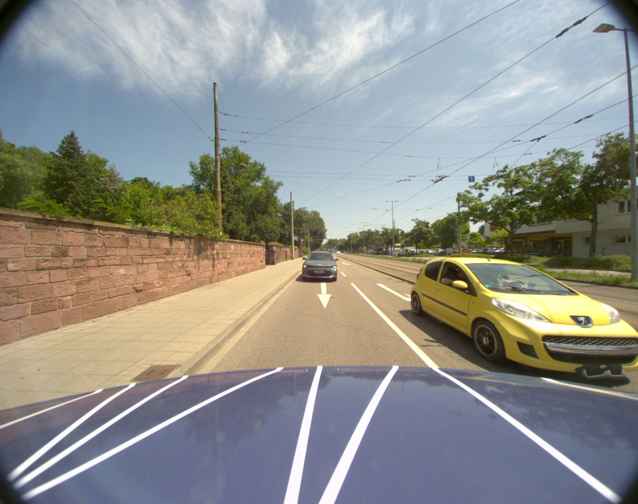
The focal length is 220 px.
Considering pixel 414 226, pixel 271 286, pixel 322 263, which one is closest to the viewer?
pixel 271 286

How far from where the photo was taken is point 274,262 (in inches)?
888

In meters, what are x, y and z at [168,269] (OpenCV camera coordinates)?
(-4.55, 0.46, 6.74)

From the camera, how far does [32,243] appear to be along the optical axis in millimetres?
3582

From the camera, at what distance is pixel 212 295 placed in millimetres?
7674

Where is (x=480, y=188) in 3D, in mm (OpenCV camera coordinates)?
(19187, -7883, 26858)

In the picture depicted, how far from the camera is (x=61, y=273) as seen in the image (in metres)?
3.98

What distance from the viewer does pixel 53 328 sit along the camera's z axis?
152 inches

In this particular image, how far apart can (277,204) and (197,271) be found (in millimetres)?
40504

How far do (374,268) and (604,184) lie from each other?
19.1 metres

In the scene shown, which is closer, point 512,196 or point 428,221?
point 512,196

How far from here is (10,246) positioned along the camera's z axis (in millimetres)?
3332

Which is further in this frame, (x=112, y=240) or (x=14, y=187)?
(x=14, y=187)

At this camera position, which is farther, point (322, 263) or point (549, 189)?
point (549, 189)

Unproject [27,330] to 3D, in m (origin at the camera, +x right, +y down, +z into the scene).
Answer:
(-4.58, 1.19, 3.51)

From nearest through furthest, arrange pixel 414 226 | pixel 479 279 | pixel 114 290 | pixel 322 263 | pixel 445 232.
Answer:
pixel 479 279, pixel 114 290, pixel 322 263, pixel 445 232, pixel 414 226

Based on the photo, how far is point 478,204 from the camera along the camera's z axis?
2579cm

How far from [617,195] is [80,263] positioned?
38096mm

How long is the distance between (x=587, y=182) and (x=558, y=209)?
8.92 feet

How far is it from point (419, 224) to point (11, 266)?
58951mm

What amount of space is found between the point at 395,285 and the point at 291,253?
80.7ft

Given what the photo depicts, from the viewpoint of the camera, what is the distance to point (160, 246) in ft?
21.0

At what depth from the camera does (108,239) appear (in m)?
4.85
